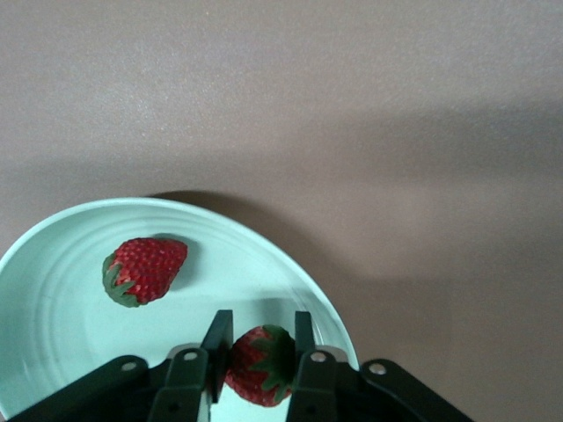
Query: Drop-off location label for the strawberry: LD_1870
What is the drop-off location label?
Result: LD_1870
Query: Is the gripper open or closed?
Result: Partly open, around a strawberry
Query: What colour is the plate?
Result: The plate is pale mint green.
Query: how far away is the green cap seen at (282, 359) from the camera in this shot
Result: 0.143 m.
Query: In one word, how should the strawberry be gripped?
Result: Gently
